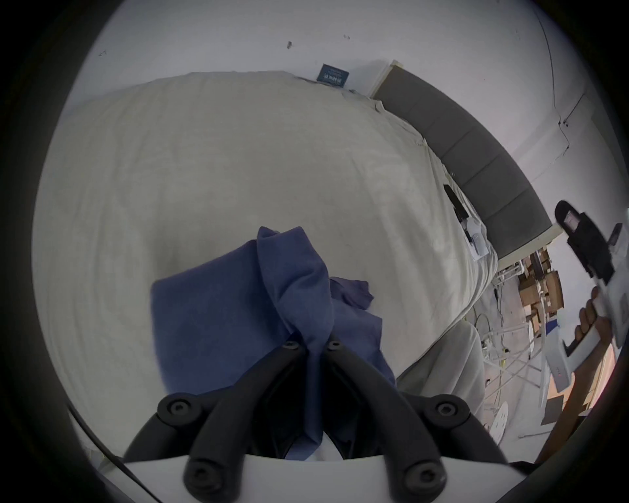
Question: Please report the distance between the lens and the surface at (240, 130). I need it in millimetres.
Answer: Roughly 299 mm.

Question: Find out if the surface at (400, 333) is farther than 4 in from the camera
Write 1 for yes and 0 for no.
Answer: 1

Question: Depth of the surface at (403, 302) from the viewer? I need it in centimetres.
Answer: 27.1 cm.

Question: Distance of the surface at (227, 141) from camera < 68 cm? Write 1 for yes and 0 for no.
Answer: 1

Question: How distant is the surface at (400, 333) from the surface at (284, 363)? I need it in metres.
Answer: Straight line: 0.235 m.

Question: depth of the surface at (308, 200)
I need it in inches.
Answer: 11.1 in, roughly.

